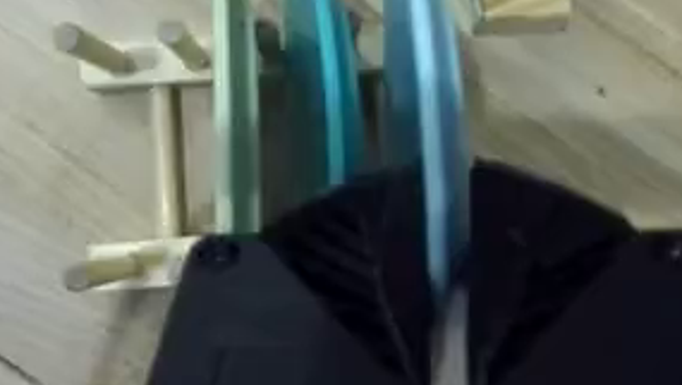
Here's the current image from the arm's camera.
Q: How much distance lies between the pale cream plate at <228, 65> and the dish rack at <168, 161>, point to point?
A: about 108 mm
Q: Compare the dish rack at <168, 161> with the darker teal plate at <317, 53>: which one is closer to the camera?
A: the darker teal plate
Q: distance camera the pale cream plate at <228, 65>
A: about 210 mm
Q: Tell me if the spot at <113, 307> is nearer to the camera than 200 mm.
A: nope
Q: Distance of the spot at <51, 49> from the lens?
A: about 317 mm
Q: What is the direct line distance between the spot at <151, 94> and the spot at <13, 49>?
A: about 50 mm
